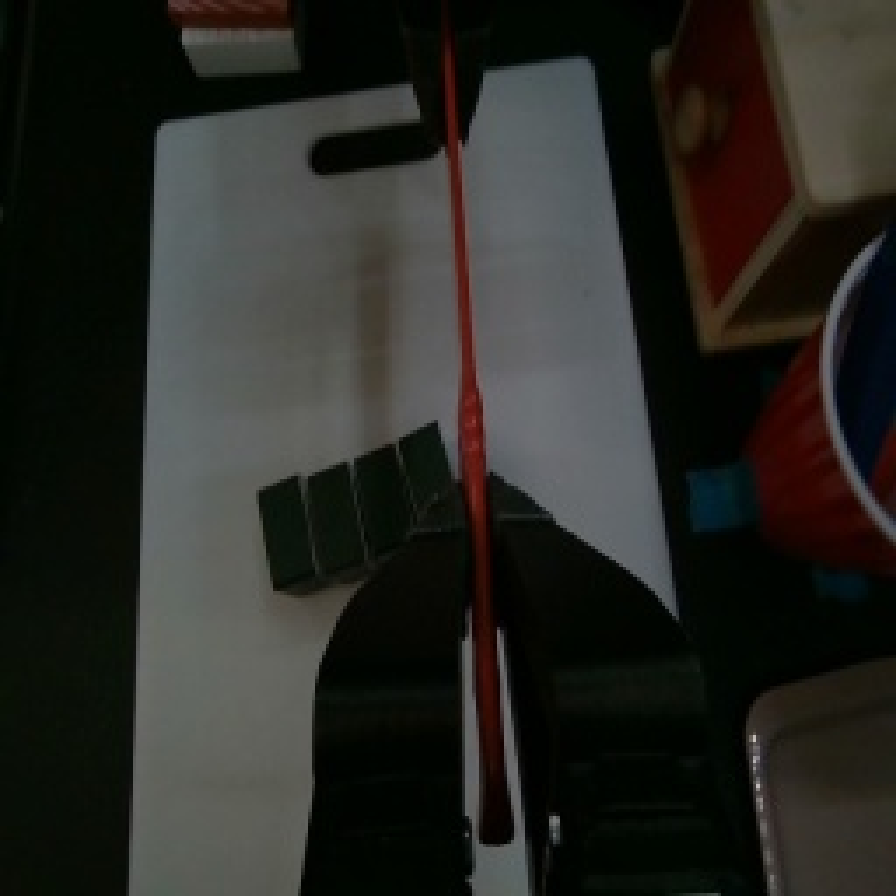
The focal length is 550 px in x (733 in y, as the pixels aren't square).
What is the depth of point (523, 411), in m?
0.302
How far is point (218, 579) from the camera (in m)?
0.298
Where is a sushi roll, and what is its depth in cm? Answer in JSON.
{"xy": [365, 509], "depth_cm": 25.8}
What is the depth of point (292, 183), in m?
0.347
